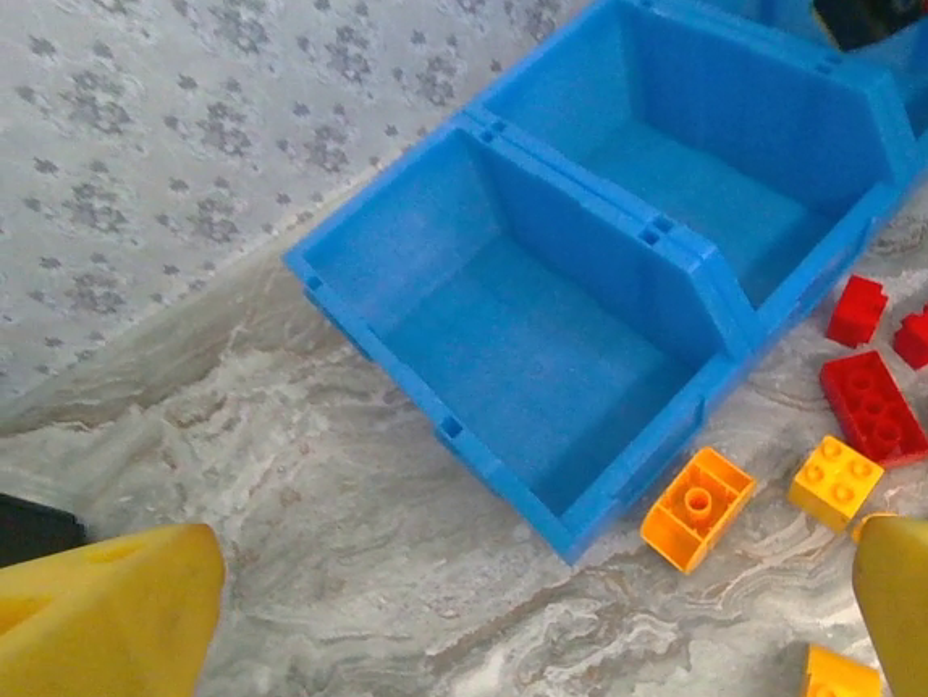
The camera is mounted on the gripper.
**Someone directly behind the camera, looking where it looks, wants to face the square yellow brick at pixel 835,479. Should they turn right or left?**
Right.

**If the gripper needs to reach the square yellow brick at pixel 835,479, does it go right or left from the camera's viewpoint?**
Right.

